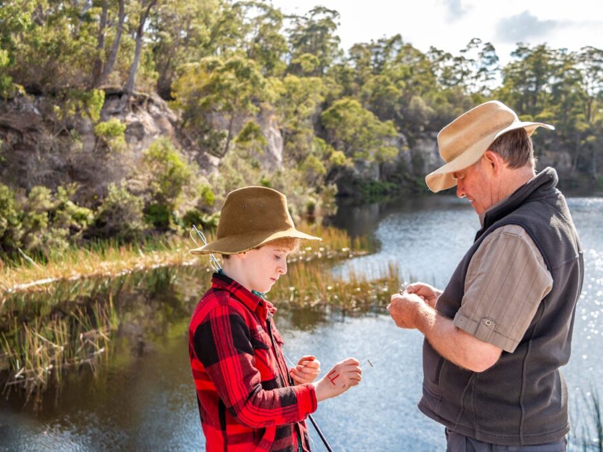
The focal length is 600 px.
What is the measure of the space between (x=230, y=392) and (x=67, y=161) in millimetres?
14599

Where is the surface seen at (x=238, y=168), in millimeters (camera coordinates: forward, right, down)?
(20755, -2186, -2013)

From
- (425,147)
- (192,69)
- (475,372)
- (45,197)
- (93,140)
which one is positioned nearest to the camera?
(475,372)

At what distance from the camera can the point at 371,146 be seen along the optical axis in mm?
33803

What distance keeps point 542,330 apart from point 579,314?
7429 mm

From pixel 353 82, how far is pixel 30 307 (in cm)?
3668

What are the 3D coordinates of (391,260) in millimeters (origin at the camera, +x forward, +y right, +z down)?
(12721, 1896, 738)

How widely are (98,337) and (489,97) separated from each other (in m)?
45.3

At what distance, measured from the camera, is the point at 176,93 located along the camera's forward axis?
68.9 feet

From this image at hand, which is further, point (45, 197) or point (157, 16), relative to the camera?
point (157, 16)

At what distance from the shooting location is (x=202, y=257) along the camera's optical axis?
517 inches

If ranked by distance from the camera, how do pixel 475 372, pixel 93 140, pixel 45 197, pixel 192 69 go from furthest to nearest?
pixel 192 69
pixel 93 140
pixel 45 197
pixel 475 372

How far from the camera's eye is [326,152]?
30.7 metres

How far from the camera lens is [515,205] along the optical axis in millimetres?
1927

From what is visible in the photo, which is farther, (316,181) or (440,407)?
(316,181)

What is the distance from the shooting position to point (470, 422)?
198cm

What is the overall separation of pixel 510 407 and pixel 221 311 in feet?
3.18

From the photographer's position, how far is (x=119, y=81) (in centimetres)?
1837

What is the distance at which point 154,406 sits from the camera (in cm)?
556

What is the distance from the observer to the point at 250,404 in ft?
5.67

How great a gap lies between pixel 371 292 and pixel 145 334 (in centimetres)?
359

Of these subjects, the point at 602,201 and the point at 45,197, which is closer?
the point at 45,197

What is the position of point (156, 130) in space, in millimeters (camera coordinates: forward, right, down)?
(18351, -4443, -2944)
